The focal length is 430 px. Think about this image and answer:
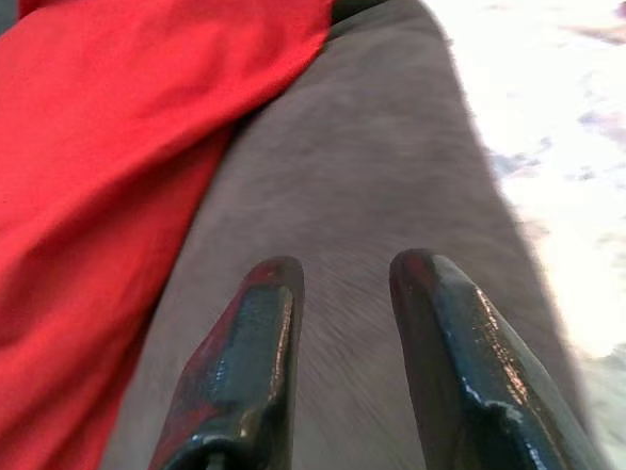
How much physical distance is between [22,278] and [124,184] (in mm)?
87

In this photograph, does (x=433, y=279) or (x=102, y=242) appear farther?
(x=102, y=242)

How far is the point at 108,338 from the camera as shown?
277mm

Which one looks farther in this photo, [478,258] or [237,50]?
[237,50]

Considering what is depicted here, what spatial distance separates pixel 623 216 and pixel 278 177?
3.186ft

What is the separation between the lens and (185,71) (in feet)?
1.33

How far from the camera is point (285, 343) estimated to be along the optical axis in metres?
0.06

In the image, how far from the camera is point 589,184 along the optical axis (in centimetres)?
103.8

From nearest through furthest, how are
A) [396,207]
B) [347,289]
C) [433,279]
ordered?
[433,279]
[347,289]
[396,207]

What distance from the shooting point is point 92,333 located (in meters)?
0.27

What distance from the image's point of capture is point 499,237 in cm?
25.1

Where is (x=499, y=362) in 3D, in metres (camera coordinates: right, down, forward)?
(0.026, 0.018, 0.060)

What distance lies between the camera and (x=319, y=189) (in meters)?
0.29

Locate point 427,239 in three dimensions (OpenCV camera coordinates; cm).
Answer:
(6.3, 0.2, 24.0)

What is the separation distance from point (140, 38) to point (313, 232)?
30.8cm

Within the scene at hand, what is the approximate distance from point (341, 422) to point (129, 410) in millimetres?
130

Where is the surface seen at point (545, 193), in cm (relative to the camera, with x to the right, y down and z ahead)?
(56.5, -10.1, 103.8)

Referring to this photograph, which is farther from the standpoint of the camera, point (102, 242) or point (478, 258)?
point (102, 242)

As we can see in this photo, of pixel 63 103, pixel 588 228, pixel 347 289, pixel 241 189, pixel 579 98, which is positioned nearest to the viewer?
pixel 347 289

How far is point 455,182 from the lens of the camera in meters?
0.28

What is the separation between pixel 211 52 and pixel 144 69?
66 millimetres

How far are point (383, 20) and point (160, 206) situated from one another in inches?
13.32

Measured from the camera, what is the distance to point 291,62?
17.18 inches
